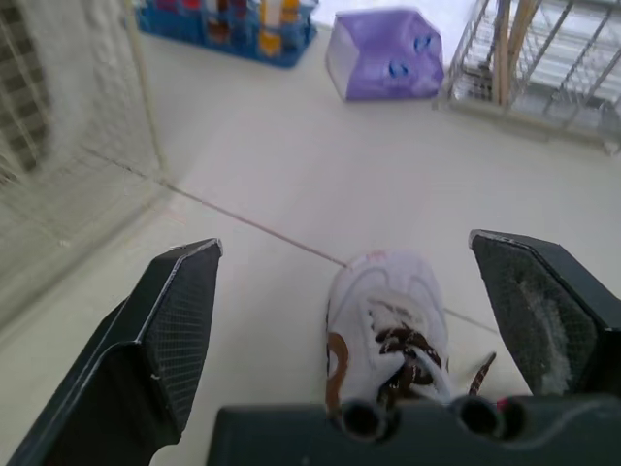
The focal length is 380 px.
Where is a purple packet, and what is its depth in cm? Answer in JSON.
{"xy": [383, 53], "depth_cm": 40.3}
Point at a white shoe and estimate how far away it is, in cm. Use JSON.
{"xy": [383, 325], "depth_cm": 21.0}
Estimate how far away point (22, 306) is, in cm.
23.5
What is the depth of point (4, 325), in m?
0.226
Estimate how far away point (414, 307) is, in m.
0.234
